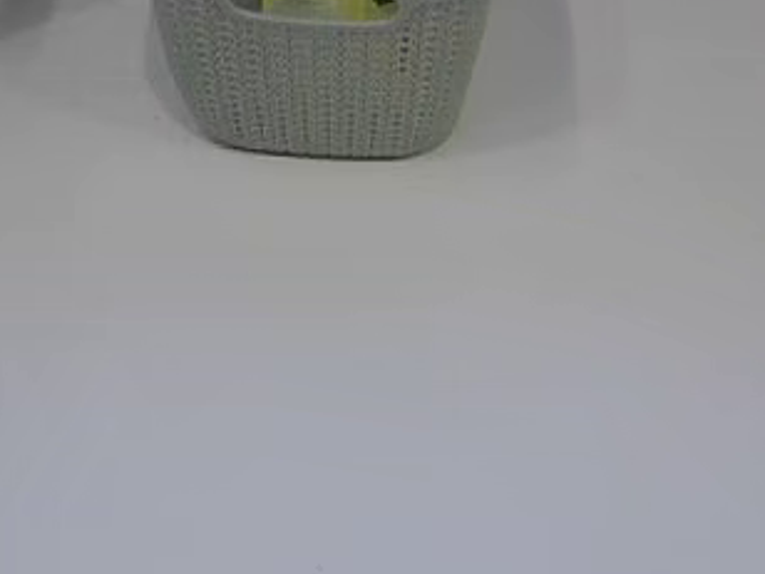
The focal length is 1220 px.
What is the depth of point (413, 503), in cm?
43.0
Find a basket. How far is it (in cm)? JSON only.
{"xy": [368, 85], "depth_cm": 52.4}
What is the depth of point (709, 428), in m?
0.463
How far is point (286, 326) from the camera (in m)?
0.486
